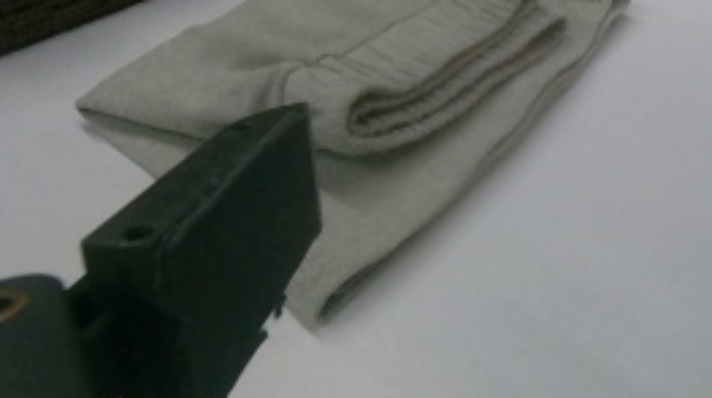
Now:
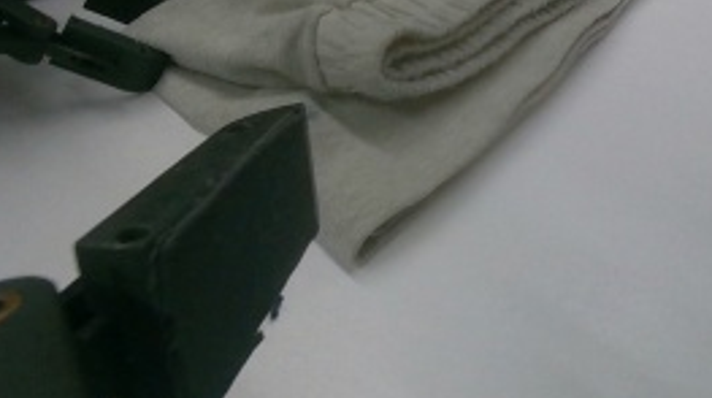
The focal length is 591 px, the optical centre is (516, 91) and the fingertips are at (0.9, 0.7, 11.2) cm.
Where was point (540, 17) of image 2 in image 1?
[506, 69]
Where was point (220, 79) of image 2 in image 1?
[189, 137]
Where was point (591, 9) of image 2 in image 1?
[557, 60]
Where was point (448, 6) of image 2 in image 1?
[414, 61]
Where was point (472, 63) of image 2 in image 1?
[438, 116]
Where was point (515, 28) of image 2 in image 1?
[482, 80]
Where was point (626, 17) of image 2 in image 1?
[592, 66]
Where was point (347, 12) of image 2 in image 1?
[315, 69]
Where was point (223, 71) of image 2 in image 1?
[192, 129]
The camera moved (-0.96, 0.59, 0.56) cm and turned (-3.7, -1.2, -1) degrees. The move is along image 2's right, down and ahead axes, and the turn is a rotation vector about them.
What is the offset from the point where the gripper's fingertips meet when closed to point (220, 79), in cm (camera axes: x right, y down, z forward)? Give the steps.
Match in image 1: (189, 137)
Lens distortion: small
Without the rotation = (189, 137) rotated by (3.7, 1.2, 1) degrees = (205, 93)
Parallax in x = 205 - 220 = -15 px
Pixels from centre = 205 - 516 = -311 px
Depth = (focal length * move right - pixels from centre * move ahead) / parallax = (591 * (-0.96) - (-311) * 0.56) / (-15) = (-567.36 - (-174.16)) / (-15) = -393.2 / (-15) = 26.2 cm
Right of the camera = (x - centre x) * depth / focal length = (220 - 516) * 26.2 / 591 = -13.1 cm
Down from the camera = (y - centre y) * depth / focal length = (79 - 91) * 26.2 / 591 = -0.5 cm
Offset = (right, down, depth) - fingertips = (-13.1, -0.5, 26.2) - (0.9, 0.7, 11.2) = (-14.0, -1.2, 15.0) cm
Would the fingertips close on that exact spot? no
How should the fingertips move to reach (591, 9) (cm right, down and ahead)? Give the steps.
Match in image 1: (557, 60)
Lens distortion: small
Without the rotation = (557, 60) rotated by (3.7, 1.2, 1) degrees = (571, 22)
Parallax in x = 571 - 591 = -20 px
Pixels from centre = 571 - 516 = 55 px
Depth = (focal length * move right - pixels from centre * move ahead) / parallax = (591 * (-0.96) - 55 * 0.56) / (-20) = (-567.36 - 30.8) / (-20) = -598.16 / (-20) = 29.9 cm
Right of the camera = (x - centre x) * depth / focal length = (591 - 516) * 29.9 / 591 = 3.8 cm
Down from the camera = (y - centre y) * depth / focal length = (9 - 91) * 29.9 / 591 = -4.1 cm
Offset = (right, down, depth) - fingertips = (3.8, -4.1, 29.9) - (0.9, 0.7, 11.2) = (2.9, -4.8, 18.7) cm
Would the fingertips close on that exact spot? no
